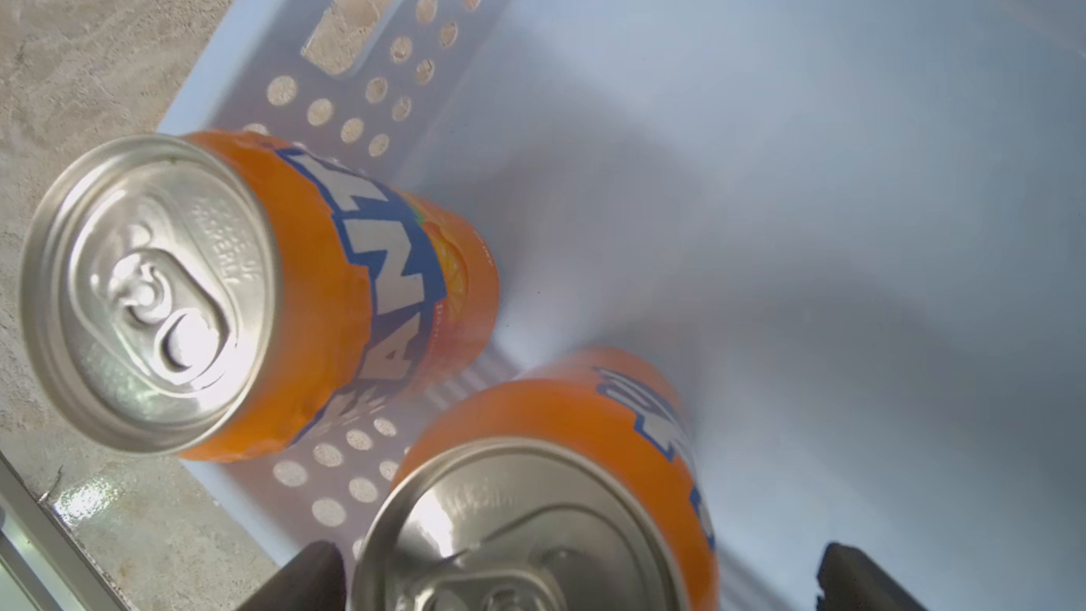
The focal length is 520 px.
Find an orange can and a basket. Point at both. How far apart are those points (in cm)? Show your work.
Orange can: pixel (501, 573), depth ≈ 8.3 cm
Basket: pixel (864, 82), depth ≈ 18.3 cm
Difference in the image plane ≈ 15.4 cm
Depth difference = 18.3 - 8.3 = 10.0 cm
Straight-line distance = √(difference in the image plane² + depth difference²) = √(15.4² + 10.0²) = 18.4 cm
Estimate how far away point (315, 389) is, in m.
0.10
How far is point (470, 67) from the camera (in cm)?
20.8
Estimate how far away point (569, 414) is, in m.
0.09
